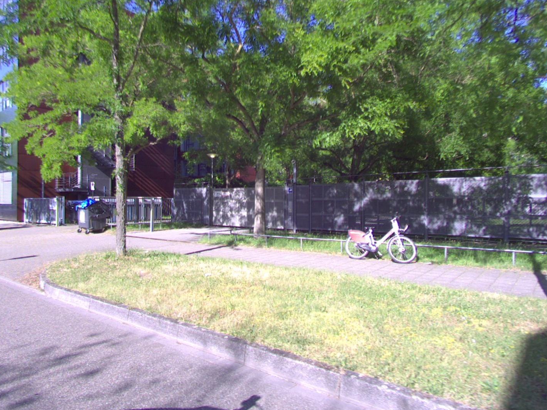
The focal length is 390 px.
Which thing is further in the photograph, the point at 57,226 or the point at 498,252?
the point at 57,226

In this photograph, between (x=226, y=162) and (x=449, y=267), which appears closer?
(x=449, y=267)

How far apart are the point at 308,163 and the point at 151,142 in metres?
12.1

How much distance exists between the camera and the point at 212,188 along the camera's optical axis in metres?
23.3

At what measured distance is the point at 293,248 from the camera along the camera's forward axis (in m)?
11.4

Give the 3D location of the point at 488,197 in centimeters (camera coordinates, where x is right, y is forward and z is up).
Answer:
(732, 1390, 24)

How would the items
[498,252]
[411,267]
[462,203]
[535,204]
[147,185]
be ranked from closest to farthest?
[411,267] → [498,252] → [535,204] → [462,203] → [147,185]

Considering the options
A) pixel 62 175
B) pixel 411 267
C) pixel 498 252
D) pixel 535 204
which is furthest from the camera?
pixel 62 175

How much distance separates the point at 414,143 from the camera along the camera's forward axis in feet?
51.8

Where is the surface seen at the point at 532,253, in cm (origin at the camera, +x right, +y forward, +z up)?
(581, 928, -107)

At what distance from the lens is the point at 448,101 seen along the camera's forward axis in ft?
28.4

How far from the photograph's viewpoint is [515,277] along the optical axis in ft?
24.1

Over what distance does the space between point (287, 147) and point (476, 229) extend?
7843 mm

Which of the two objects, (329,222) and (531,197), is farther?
(329,222)

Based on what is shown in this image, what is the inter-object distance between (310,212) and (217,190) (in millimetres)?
6195

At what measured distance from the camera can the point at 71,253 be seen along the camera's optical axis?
36.8 ft

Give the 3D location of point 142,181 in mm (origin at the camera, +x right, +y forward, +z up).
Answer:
(-11389, 32587, 1926)

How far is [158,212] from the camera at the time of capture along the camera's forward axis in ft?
75.1

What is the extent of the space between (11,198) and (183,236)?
55.7ft

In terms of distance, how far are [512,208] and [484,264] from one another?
6045mm

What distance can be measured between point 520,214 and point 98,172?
25.8 meters

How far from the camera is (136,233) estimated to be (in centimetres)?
1753

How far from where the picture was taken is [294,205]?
60.6 feet
